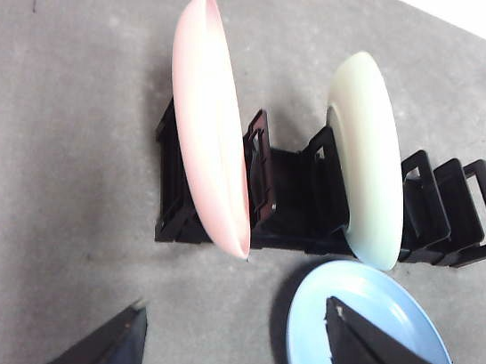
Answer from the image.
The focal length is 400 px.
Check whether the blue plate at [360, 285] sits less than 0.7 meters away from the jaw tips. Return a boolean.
true
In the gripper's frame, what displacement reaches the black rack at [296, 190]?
0.065 meters to the right, 0.063 meters down, 0.328 meters forward
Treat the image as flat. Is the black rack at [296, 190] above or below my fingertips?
above
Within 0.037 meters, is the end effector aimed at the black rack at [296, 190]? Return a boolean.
false
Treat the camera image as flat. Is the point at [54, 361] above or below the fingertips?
below
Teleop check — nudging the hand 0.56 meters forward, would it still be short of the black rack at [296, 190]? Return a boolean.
false
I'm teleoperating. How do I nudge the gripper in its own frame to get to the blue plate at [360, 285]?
0.127 meters to the right, 0.148 meters down, 0.266 meters forward
